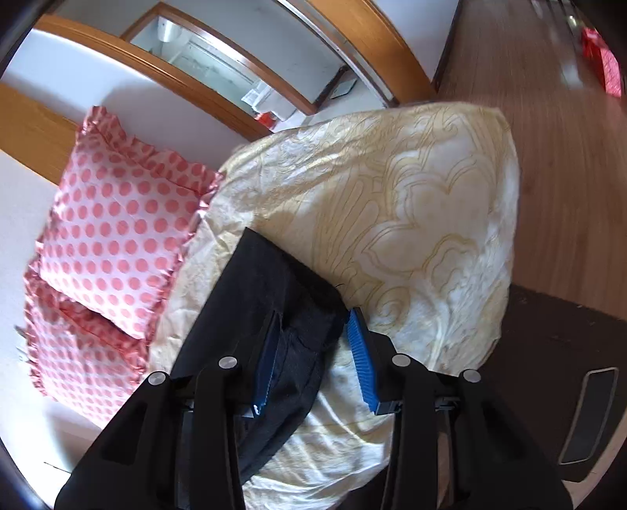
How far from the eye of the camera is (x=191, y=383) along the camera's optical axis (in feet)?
0.227

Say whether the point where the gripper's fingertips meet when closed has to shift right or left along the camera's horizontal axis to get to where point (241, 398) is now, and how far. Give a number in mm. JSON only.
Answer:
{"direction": "left", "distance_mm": 24}

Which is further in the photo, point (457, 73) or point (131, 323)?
point (457, 73)

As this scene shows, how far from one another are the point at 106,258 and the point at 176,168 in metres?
0.243

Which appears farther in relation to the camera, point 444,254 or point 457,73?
point 457,73

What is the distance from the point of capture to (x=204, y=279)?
11.81 inches

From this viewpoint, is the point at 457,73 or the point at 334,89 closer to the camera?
the point at 457,73

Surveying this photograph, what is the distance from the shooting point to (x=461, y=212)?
0.347ft

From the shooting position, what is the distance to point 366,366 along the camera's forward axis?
0.082m

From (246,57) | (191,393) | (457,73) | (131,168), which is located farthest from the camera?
(246,57)

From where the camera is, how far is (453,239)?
105 mm

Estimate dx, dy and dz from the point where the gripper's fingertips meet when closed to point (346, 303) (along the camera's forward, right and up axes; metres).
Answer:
(0.005, 0.018, 0.009)

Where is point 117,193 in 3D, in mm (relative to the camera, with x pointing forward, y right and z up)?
(342, -376, 118)

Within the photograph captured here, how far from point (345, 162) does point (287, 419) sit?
0.609ft

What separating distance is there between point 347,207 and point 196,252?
29.9cm

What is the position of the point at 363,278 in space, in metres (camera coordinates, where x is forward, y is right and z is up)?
(0.133, 0.028, -0.013)

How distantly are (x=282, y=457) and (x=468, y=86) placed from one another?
5.641 feet

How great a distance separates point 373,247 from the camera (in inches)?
5.35

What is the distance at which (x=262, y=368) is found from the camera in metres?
0.081

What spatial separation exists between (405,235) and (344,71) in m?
2.984

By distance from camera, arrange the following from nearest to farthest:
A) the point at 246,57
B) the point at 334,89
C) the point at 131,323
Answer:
1. the point at 131,323
2. the point at 246,57
3. the point at 334,89

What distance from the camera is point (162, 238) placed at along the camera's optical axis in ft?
1.309

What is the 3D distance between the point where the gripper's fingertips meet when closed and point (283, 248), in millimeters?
83

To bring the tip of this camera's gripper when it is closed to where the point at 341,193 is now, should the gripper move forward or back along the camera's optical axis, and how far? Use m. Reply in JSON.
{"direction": "forward", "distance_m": 0.043}

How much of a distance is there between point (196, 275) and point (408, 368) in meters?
0.330

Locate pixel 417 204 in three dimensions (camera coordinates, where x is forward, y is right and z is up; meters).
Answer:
(0.125, 0.059, 0.028)

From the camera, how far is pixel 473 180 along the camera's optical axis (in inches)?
4.13
